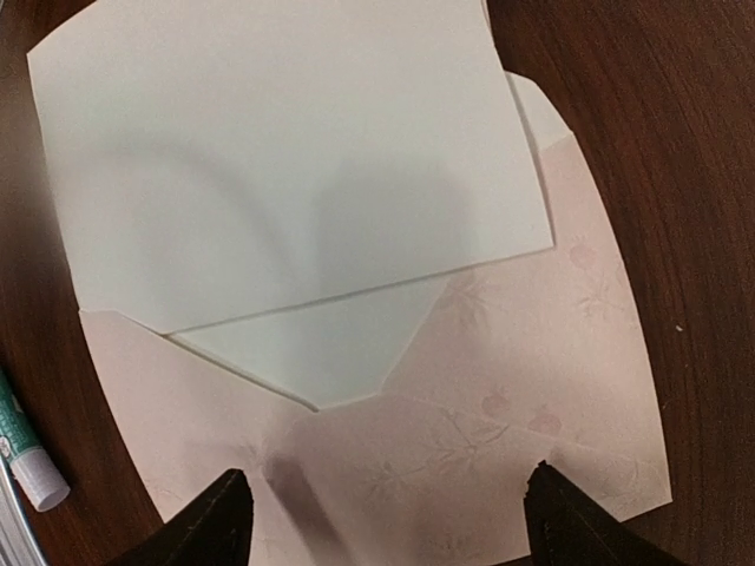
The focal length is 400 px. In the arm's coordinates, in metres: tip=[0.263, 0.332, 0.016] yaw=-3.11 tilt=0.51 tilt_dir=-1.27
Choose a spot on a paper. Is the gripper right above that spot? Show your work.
Paper: at (407, 476)
Going straight down, the gripper lands at: (393, 482)
Gap right in the picture ≈ 0.004 m
Gap up in the picture ≈ 0.002 m
Picture right, in the arm's axes = (cos(yaw), sin(yaw)) = (cos(-3.11), sin(-3.11)) = (-1.000, -0.032)
Picture up, in the arm's axes = (-sin(yaw), cos(yaw)) = (0.032, -1.000)
Move = gap right * picture right + gap up * picture up = 0.004 * (-1.000, -0.032) + 0.002 * (0.032, -1.000) = (-0.004, -0.002) m
New position = tip + move = (0.263, 0.332) + (-0.004, -0.002) = (0.259, 0.330) m
Distance to move = sqrt((-0.004)^2 + (-0.002)^2) = 0.004 m
Lined up (within 0.02 m)? 0.004 < 0.02, so yes
